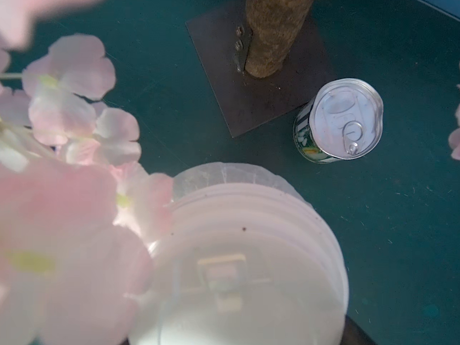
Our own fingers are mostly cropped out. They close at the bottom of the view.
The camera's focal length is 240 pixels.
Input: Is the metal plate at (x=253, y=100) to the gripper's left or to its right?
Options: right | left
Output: right
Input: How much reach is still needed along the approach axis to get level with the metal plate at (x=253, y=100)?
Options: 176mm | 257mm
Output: 257mm
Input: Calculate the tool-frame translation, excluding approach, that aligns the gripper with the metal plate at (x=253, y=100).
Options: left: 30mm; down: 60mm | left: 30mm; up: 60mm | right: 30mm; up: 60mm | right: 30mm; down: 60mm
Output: right: 30mm; up: 60mm
